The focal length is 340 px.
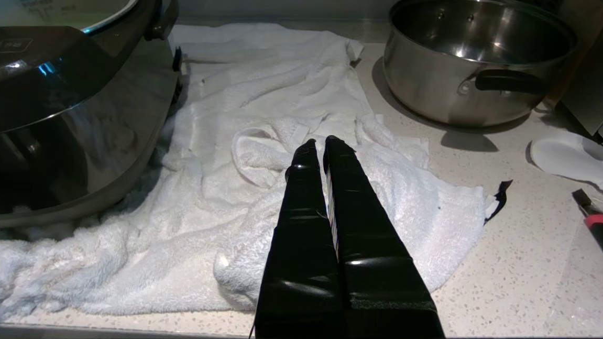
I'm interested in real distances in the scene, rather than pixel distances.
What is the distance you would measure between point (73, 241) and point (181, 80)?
306mm

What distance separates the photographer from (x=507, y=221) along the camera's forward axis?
0.381 metres

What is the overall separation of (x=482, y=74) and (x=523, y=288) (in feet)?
0.749

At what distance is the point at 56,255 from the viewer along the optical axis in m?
0.326

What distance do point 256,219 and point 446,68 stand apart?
30.7cm

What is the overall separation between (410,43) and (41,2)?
20.38 inches

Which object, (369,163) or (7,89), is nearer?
(7,89)

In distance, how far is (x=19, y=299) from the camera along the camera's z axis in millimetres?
304

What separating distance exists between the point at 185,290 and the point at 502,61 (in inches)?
22.89

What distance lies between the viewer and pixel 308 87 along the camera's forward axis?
0.554 m

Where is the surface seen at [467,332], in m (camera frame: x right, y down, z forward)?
(0.144, 0.141, 0.294)

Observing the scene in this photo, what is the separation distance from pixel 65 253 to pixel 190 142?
0.632ft

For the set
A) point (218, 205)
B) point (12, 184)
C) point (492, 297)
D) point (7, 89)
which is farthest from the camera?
point (218, 205)

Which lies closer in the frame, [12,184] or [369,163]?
[12,184]

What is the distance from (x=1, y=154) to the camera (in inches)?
10.24

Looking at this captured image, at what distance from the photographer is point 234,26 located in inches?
27.00

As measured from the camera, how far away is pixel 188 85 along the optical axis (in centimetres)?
55.4

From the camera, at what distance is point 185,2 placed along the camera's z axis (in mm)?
691

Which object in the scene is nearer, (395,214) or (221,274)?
(221,274)

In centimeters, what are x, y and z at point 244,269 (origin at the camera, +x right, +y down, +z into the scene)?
(-4.7, 8.3, 28.2)

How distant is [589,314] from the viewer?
1.022 feet

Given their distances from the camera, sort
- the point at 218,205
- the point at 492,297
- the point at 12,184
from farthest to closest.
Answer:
the point at 218,205 → the point at 492,297 → the point at 12,184

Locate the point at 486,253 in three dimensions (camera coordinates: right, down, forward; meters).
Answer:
(0.191, 0.087, 0.352)
